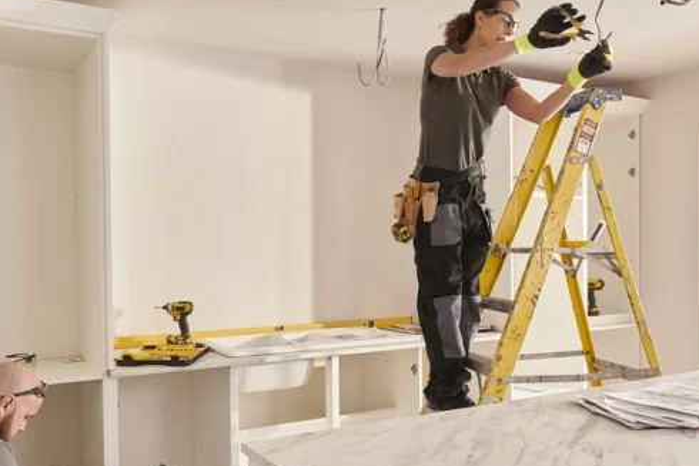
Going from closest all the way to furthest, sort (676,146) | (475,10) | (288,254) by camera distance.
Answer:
(475,10) < (288,254) < (676,146)

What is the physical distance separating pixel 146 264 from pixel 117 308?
0.25 metres

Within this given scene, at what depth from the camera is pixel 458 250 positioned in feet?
6.97

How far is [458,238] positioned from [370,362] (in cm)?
162

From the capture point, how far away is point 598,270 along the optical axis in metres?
4.33

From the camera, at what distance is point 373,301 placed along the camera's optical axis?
3754 mm

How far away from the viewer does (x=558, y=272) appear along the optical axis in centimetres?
395

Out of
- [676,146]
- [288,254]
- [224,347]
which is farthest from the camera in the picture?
[676,146]

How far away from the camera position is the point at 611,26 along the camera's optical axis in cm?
313

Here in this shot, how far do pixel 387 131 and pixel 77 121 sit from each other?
177 centimetres

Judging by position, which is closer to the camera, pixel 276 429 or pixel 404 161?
pixel 276 429

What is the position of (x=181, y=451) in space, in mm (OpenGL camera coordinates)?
(-838, -1087, -3076)

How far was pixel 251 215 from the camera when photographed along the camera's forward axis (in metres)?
3.33

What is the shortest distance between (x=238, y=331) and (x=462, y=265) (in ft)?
4.92

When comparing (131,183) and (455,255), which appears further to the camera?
(131,183)

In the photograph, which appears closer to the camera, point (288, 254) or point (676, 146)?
point (288, 254)

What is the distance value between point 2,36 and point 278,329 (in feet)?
6.14

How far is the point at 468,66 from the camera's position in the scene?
198 centimetres

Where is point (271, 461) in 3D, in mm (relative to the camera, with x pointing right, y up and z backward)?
(-146, -419, -1149)

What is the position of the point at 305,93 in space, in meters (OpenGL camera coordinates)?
(-0.25, 0.75, -3.53)

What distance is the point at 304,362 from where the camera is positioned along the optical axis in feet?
9.68

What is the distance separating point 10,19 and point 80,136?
1.99ft

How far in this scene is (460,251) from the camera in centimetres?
214
